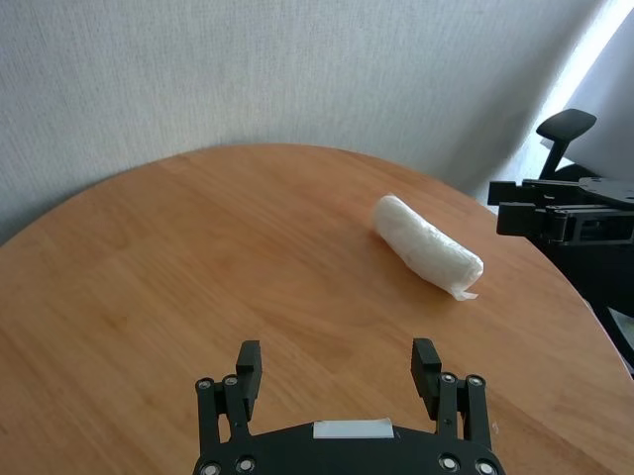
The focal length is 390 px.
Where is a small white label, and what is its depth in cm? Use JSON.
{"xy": [324, 429], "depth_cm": 11.4}
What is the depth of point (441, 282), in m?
0.367
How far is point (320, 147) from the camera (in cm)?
54.8
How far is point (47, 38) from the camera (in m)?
0.353
